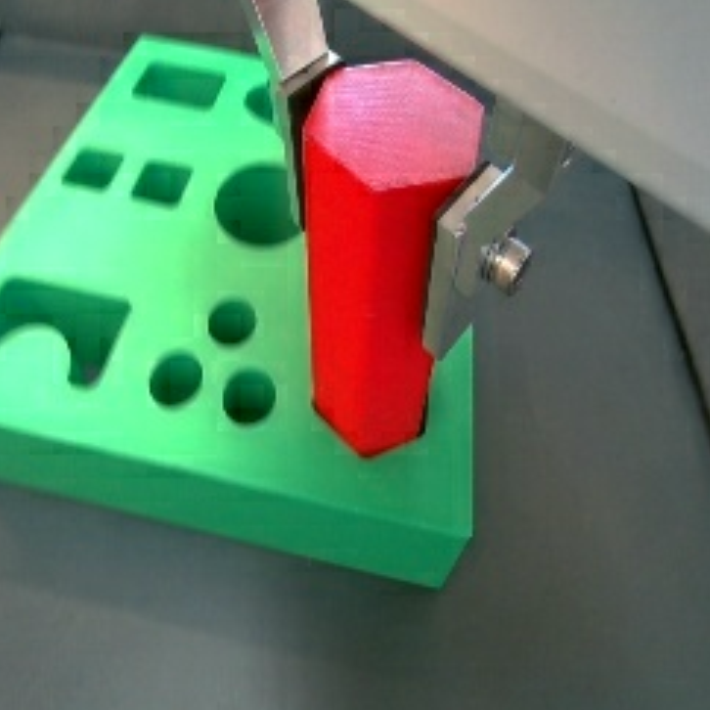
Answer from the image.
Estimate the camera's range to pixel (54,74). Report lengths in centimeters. 37.0
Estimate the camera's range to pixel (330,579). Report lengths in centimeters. 20.5
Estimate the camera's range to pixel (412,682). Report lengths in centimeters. 18.8
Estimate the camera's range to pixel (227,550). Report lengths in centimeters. 20.6
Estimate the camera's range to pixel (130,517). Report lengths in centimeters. 20.9
